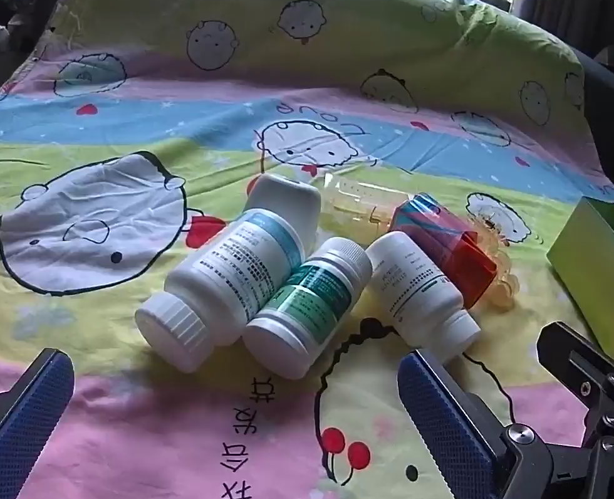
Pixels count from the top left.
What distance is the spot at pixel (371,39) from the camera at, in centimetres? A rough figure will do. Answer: 54 cm
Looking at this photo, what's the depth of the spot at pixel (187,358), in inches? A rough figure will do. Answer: 7 in
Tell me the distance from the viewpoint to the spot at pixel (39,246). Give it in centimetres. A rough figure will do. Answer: 23 cm
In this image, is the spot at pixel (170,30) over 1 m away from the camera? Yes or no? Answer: no
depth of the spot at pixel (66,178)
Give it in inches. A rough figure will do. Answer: 11 in
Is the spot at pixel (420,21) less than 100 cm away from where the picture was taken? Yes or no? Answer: yes
